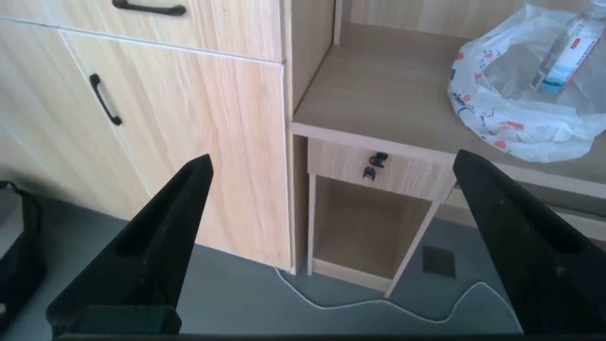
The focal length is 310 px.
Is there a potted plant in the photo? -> No, there is no potted plant in view.
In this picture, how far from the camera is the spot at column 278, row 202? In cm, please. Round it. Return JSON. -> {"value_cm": 76}
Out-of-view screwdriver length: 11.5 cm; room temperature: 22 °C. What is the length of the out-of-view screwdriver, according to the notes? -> 11.5 cm
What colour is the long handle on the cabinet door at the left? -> The handle is black.
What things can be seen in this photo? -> Wooden cabinets, a desk with a small drawer unit under it, a plastic bag, a bottle, a cable on the floor and the gripper's black fingers are in view.
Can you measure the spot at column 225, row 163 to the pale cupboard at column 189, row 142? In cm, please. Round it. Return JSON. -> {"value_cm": 9}
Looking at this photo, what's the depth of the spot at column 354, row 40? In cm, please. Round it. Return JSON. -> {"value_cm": 77}
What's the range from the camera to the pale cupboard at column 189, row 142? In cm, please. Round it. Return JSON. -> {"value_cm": 70}
